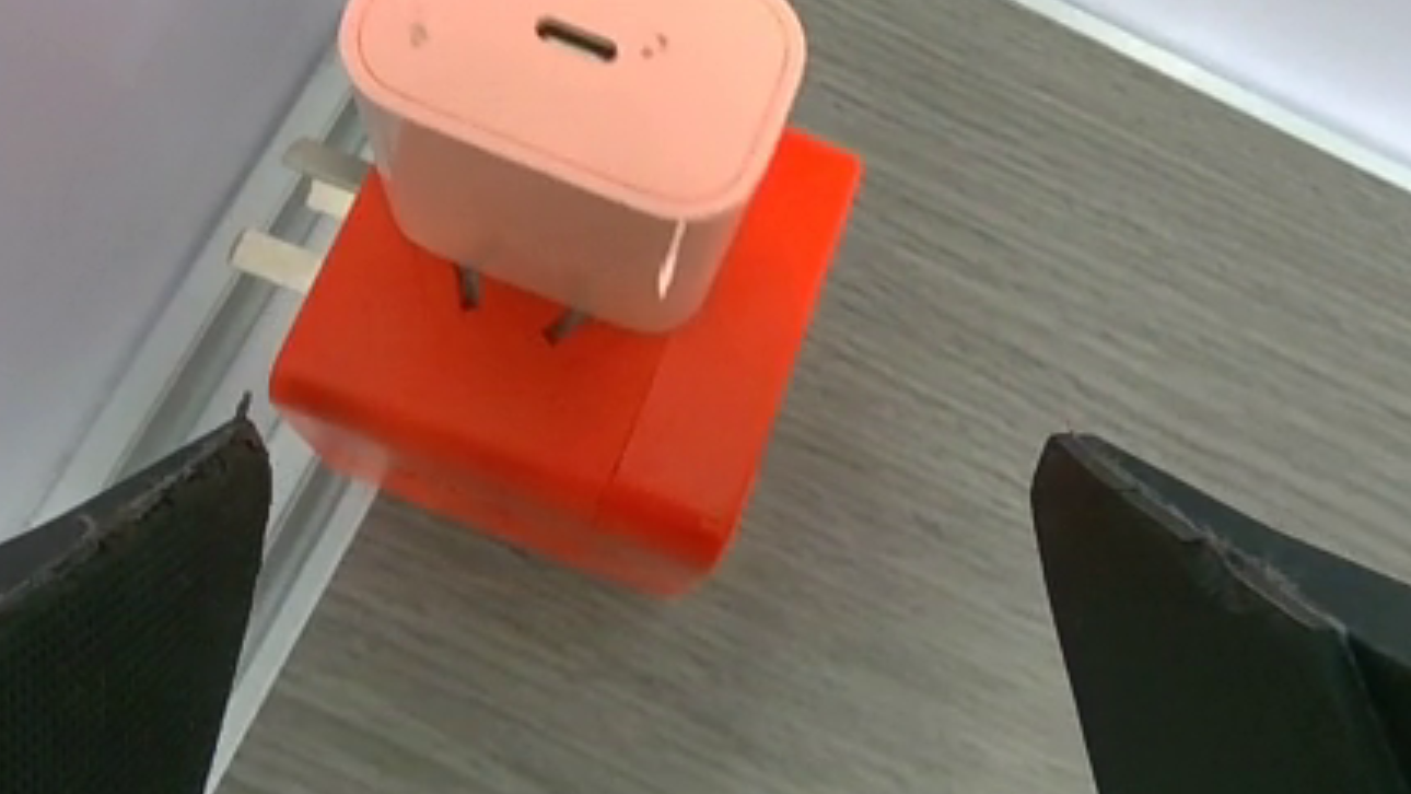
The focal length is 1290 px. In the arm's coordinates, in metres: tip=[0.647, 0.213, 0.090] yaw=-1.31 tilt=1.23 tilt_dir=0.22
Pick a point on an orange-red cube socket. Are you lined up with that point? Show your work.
Orange-red cube socket: pixel (598, 447)
Spot straight below the gripper: (657, 478)
Offset right in the image ~ -0.007 m
Offset up in the image ~ 0.004 m
Image right, in the arm's axes = (cos(yaw), sin(yaw)) = (cos(-1.31), sin(-1.31)) = (0.258, -0.966)
Image up, in the arm's axes = (-sin(yaw), cos(yaw)) = (0.966, 0.258)
Move = offset right * image right + offset up * image up = -0.007 * (0.258, -0.966) + 0.004 * (0.966, 0.258) = (0.002, 0.008) m
New position = tip + move = (0.647, 0.213) + (0.002, 0.008) = (0.649, 0.221) m
Length of the move = sqrt(0.002**2 + 0.008**2) = 0.008 m
Lined up (within 0.02 m)? 0.008 < 0.02, so yes
